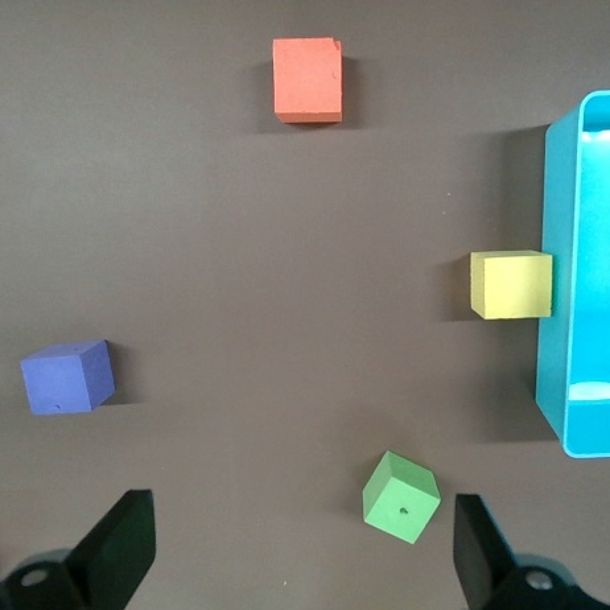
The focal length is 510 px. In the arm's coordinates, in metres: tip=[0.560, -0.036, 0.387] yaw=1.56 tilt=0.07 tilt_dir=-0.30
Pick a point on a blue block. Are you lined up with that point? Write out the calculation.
Blue block: pixel (67, 376)
Where the gripper would land: (336, 306)
Offset right in the image ≈ -0.269 m
Offset up in the image ≈ -0.061 m
Image right, in the arm's axes = (cos(yaw), sin(yaw)) = (cos(1.56), sin(1.56)) = (0.011, 1.000)
Image up, in the arm's axes = (-sin(yaw), cos(yaw)) = (-1.000, 0.011)
Move = offset right * image right + offset up * image up = -0.269 * (0.011, 1.000) + (-0.061) * (-1.000, 0.011) = (0.058, -0.270) m
Goal = tip + move = (0.560, -0.036) + (0.058, -0.270) = (0.618, -0.306) m
Length of the move = sqrt(0.058^2 + (-0.270)^2) = 0.276 m
Lined up (within 0.02 m)? 0.276 >= 0.02, so no
